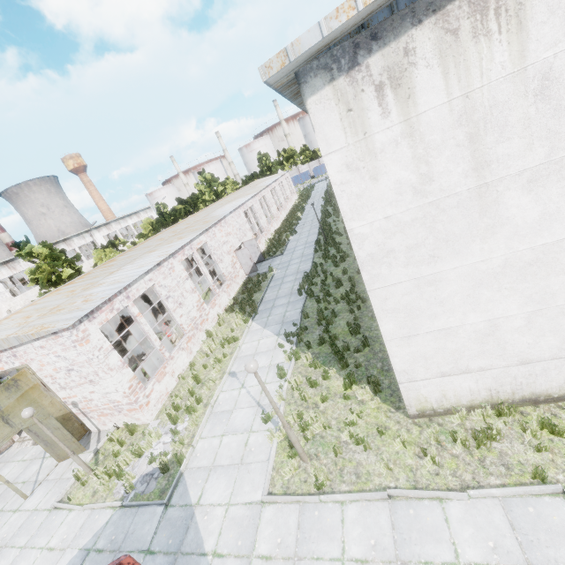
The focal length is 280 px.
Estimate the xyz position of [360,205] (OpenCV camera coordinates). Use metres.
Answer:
(1.40, -1.39, 5.08)

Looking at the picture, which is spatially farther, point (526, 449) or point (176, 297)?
point (176, 297)

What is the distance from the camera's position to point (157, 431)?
10141 mm

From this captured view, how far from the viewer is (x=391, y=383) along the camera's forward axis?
8445 mm

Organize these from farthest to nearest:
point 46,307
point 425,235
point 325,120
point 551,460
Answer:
1. point 46,307
2. point 551,460
3. point 425,235
4. point 325,120

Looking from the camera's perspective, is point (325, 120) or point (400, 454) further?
point (400, 454)

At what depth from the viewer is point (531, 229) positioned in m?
4.78

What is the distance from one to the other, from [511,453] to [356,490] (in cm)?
330

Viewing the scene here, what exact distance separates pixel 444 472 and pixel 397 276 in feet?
14.1

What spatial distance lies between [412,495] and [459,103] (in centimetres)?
719

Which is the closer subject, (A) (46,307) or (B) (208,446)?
(B) (208,446)

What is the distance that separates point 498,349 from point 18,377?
15.6m

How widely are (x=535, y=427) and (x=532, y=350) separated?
1638mm

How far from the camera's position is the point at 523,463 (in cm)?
558

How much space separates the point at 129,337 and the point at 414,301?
21448 millimetres

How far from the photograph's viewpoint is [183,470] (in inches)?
342

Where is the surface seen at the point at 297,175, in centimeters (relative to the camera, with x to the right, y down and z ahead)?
(384, -2829, 7450)

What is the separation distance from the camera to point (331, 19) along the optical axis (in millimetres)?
3555

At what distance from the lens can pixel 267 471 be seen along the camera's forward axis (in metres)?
7.41

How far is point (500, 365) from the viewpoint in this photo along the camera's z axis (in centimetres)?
609

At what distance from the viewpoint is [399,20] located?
12.8ft

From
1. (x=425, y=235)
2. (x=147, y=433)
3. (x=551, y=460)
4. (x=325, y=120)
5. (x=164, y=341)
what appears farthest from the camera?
(x=164, y=341)

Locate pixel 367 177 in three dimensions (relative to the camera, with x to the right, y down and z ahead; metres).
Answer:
(1.46, -1.80, 4.86)
